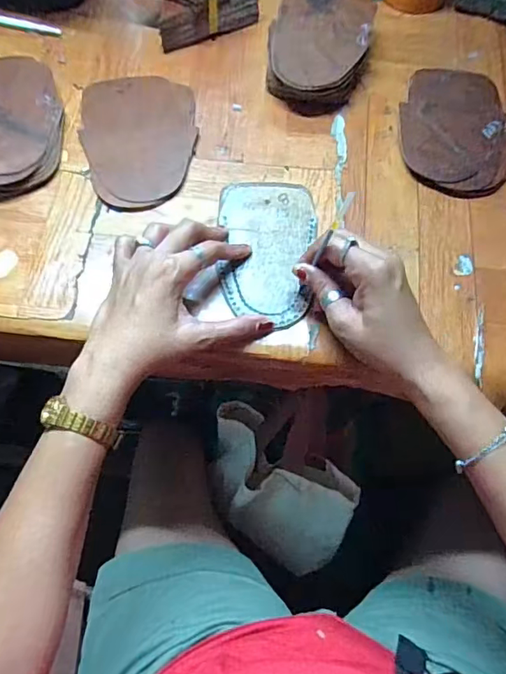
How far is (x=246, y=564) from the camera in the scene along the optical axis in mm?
549

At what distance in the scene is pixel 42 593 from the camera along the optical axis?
32.4 cm

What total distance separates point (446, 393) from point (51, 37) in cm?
55.9

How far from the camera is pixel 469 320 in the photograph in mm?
420

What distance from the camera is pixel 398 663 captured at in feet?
1.17

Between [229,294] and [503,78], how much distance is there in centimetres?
42.2

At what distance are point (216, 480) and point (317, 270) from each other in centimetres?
38.3

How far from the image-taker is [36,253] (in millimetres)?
433

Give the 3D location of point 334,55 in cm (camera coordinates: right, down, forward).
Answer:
(8.4, -28.9, 51.3)

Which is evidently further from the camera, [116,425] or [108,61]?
[108,61]

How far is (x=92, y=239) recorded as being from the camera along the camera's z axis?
0.44 meters

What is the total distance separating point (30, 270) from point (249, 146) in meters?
0.24

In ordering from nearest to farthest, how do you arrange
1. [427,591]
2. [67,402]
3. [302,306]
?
1. [67,402]
2. [302,306]
3. [427,591]

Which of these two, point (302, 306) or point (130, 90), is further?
point (130, 90)

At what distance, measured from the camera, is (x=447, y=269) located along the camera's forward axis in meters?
0.44

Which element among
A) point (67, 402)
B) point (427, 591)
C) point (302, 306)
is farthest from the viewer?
point (427, 591)

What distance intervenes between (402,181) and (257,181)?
141 mm

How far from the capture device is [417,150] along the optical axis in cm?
49.7

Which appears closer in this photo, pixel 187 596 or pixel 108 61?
pixel 187 596

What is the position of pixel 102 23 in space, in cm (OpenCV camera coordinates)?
(-17.3, -36.2, 57.6)

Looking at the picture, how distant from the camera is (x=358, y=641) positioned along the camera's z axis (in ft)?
1.28

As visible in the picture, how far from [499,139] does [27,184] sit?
463 mm

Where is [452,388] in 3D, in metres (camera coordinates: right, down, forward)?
(0.139, 0.036, 0.350)
